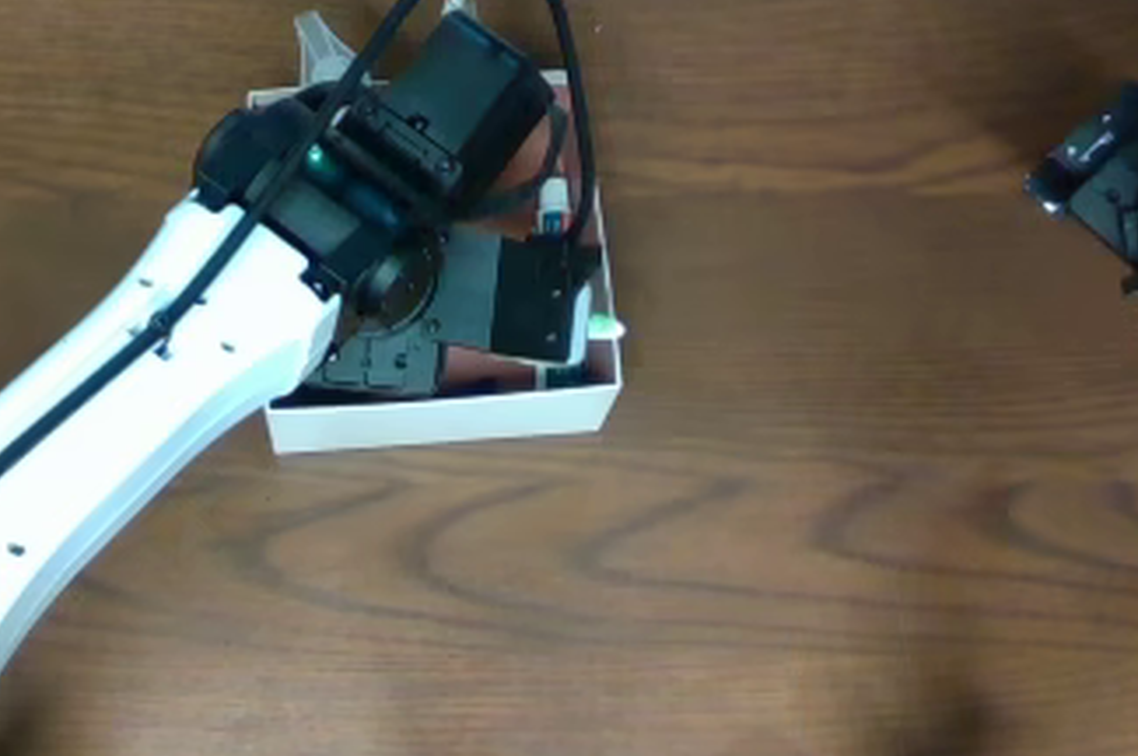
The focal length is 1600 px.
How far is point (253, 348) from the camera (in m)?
0.503
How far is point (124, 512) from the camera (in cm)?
49.9
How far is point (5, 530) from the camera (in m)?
0.451
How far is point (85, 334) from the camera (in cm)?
49.2
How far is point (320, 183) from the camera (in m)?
0.539
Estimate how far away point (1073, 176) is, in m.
0.744
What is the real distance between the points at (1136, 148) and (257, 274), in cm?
43.5
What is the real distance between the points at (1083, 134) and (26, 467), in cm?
53.0
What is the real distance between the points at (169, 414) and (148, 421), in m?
0.008
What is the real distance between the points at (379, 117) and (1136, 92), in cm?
37.6
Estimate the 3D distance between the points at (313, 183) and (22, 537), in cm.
16.0
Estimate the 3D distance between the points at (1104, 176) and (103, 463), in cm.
49.1
